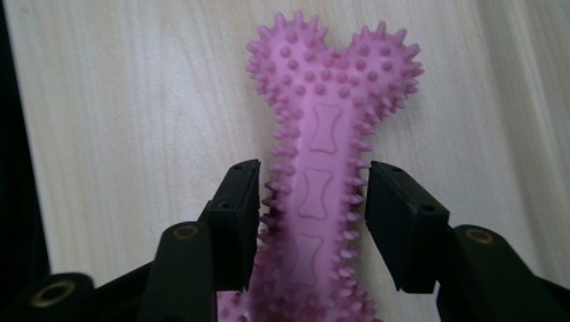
Along the viewing direction, how far away is the pink spiky bone-shaped toy seen at (323, 126) (mm)?
79 millimetres.
Need the farther of point (114, 259) and point (317, 295) from the camera.
Point (114, 259).
What distance is point (242, 167) from the camera at (mm)?
91 millimetres.
